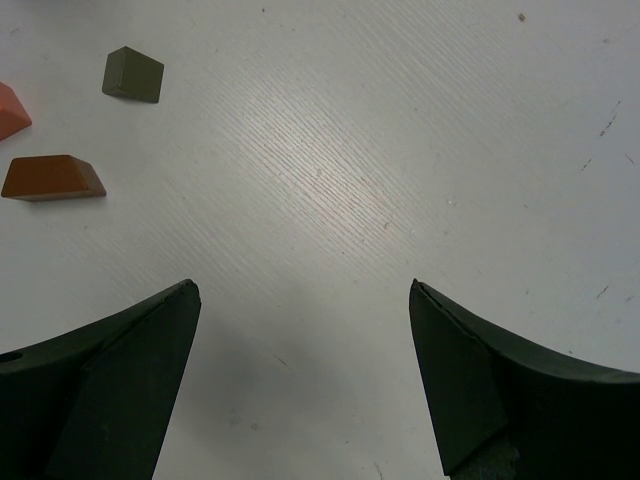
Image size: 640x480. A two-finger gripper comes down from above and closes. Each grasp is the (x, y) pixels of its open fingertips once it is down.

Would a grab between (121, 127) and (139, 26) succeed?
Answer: Yes

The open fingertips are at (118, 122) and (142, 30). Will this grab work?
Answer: Yes

